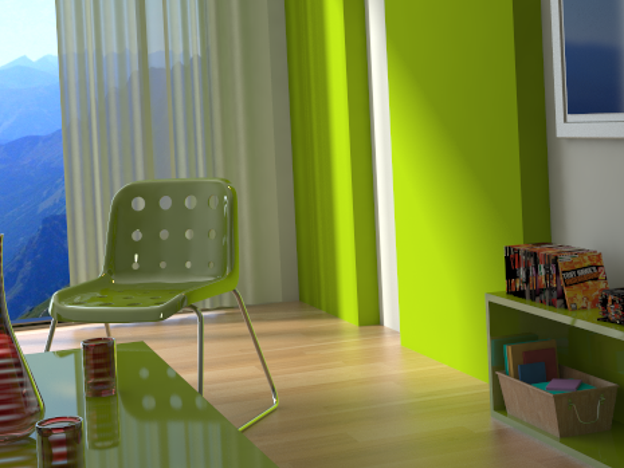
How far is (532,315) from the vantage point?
3.67m

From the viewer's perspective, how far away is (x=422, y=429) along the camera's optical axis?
3568 millimetres

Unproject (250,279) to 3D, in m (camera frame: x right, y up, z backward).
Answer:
(-0.30, -0.22, -5.93)

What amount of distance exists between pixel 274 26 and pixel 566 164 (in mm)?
2700

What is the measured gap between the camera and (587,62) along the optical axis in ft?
11.2

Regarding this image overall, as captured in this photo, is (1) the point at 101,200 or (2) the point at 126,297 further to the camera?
(1) the point at 101,200

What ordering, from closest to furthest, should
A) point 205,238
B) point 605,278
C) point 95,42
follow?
1. point 605,278
2. point 205,238
3. point 95,42

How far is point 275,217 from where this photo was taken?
19.5ft

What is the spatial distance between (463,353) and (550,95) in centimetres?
105

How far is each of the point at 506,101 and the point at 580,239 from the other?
513mm

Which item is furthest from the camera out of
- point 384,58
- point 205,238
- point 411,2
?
point 384,58

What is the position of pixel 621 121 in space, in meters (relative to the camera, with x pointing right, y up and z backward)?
(0.87, 0.31, -3.28)

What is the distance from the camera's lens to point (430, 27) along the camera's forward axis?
14.1ft

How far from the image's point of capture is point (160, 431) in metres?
2.38

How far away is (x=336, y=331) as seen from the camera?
5.23m

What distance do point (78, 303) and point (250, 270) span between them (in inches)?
89.1

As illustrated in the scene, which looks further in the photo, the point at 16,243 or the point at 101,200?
the point at 16,243

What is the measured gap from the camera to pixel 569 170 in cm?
364

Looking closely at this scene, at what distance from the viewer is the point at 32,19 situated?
11.6 metres

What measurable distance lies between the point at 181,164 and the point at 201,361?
94.4 inches

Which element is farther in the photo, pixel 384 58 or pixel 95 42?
pixel 95 42

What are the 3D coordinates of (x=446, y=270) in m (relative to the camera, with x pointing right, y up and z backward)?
(0.49, -0.13, -4.35)

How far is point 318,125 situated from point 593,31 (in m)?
2.41
